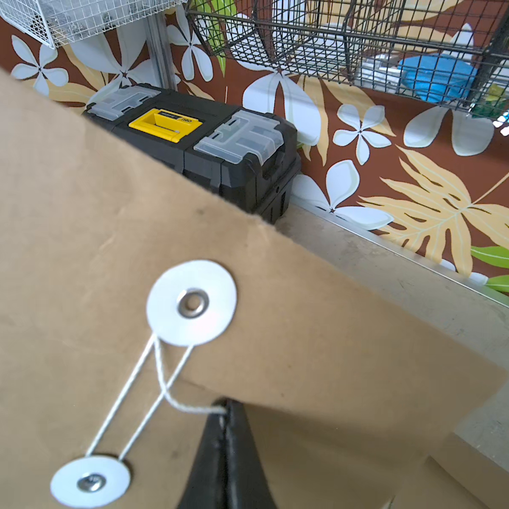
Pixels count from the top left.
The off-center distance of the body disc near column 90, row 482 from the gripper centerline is 42mm to the left.
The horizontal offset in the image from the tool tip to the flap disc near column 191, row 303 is 9mm to the left.
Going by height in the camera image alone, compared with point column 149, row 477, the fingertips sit higher.
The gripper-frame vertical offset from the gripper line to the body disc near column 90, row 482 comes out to 10mm down.
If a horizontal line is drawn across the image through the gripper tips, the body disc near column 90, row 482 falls below it.
